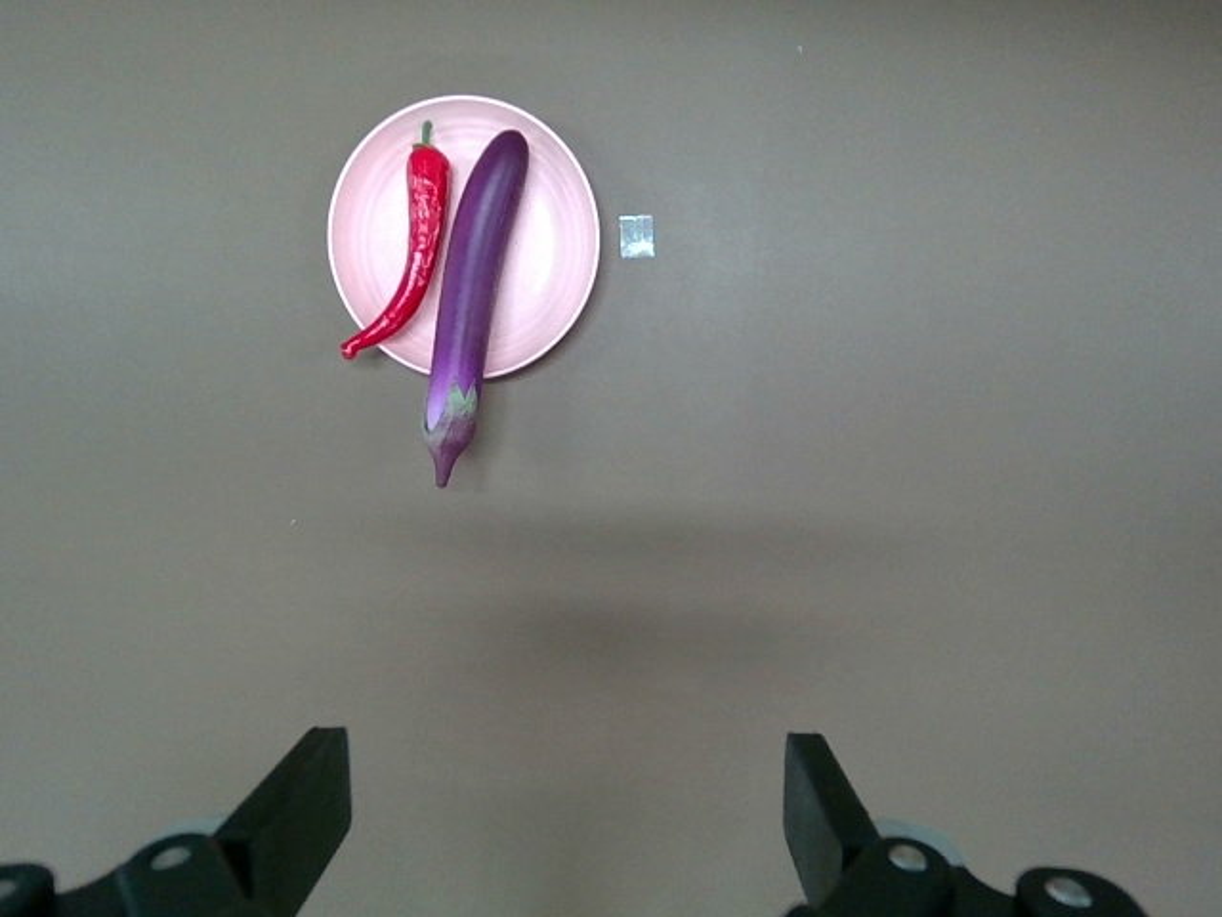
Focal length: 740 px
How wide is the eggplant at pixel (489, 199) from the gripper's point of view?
1.4 in
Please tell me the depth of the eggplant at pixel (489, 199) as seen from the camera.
19.9 in
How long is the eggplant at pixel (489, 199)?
9.3 in
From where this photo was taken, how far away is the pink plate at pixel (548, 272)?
21.3 in
